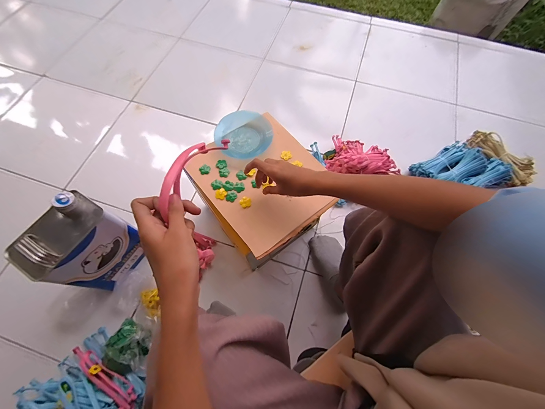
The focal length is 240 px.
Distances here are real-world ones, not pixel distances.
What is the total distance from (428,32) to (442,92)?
0.31 metres

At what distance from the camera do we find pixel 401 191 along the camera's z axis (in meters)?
0.32

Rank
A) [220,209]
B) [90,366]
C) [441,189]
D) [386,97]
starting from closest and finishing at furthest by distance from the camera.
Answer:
1. [441,189]
2. [220,209]
3. [90,366]
4. [386,97]

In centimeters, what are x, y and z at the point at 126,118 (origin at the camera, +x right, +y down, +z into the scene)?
(-51.9, -30.5, 86.4)

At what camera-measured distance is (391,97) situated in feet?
3.15

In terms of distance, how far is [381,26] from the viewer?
106.7cm

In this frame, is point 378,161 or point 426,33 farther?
point 426,33

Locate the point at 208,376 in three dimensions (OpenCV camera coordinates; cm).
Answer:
(-6.5, 17.3, 24.6)

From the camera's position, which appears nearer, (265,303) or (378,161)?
(265,303)

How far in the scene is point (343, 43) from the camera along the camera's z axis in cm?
109.1

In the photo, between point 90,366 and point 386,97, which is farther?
point 386,97

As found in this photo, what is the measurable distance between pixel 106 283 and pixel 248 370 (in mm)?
492

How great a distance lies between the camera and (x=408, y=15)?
1561 millimetres

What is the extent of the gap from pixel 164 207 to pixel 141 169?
726 millimetres

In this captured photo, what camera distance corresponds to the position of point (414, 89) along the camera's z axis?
101.4 centimetres

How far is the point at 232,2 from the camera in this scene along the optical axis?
1.18 meters

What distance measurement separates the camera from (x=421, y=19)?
5.102 feet

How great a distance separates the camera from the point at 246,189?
512mm

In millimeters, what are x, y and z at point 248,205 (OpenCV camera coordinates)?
(-49, 3, 498)

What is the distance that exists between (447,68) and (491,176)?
22.77 inches

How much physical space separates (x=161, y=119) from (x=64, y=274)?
61.7cm

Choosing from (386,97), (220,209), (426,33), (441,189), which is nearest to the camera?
(441,189)

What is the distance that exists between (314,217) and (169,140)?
0.70 metres
